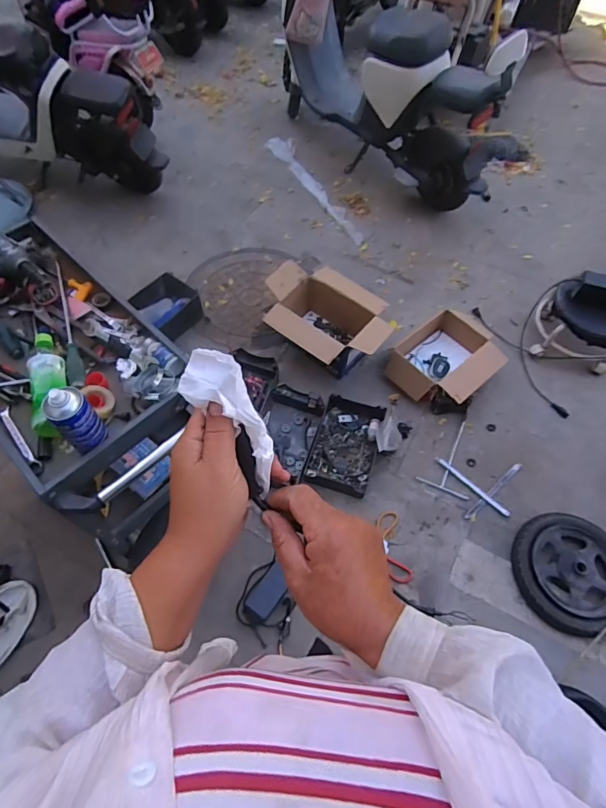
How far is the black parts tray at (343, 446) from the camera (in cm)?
157.0
